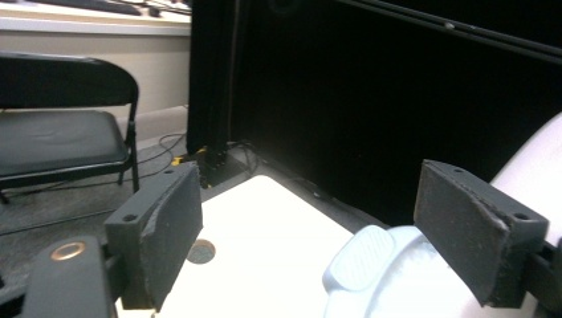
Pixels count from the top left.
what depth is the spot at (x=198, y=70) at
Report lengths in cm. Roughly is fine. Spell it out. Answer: One hundred thirty-five centimetres
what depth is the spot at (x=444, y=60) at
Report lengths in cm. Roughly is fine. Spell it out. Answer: One hundred one centimetres
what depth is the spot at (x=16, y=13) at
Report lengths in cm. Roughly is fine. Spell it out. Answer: One hundred one centimetres
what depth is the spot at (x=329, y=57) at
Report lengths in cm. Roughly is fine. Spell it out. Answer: One hundred twenty-nine centimetres
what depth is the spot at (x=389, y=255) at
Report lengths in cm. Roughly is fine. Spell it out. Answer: Nineteen centimetres
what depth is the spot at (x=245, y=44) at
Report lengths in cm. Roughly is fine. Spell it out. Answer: One hundred forty-two centimetres
